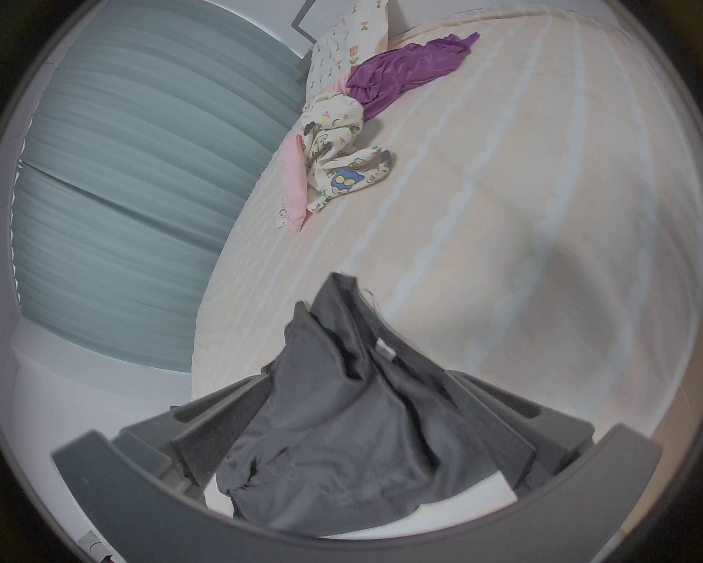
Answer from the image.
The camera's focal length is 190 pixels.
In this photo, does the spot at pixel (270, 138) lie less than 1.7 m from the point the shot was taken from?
yes

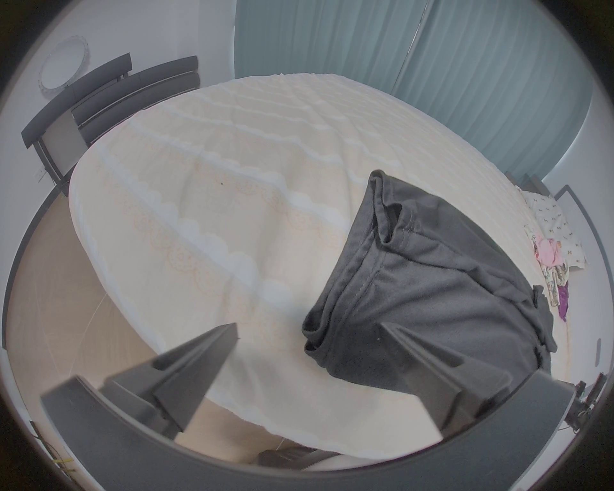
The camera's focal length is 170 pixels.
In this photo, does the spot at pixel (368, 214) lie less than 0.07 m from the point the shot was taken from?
no

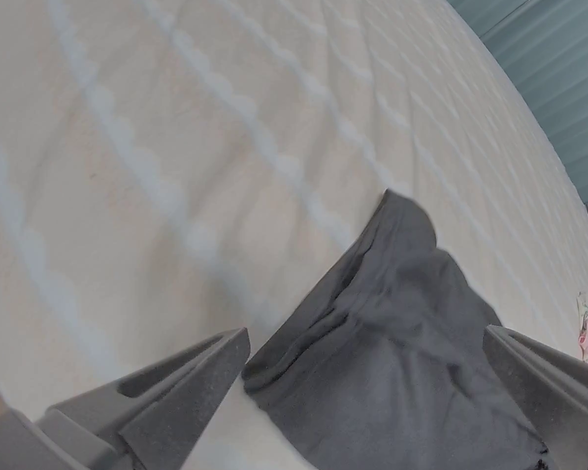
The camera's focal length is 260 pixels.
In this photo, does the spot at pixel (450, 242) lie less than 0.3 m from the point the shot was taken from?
yes

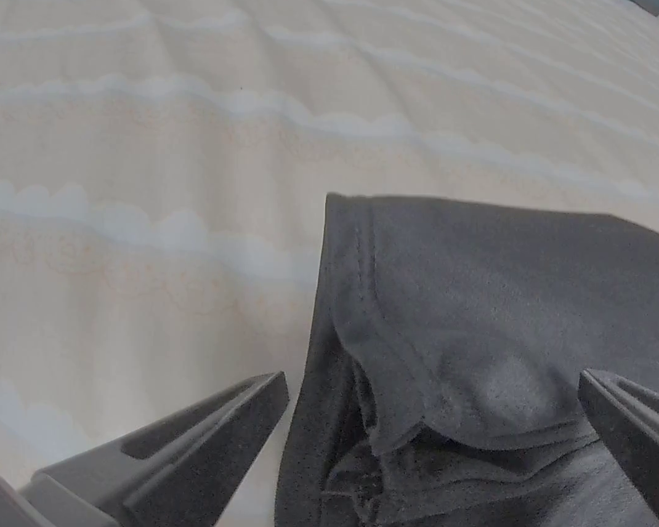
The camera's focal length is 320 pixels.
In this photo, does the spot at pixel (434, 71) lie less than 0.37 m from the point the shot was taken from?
yes

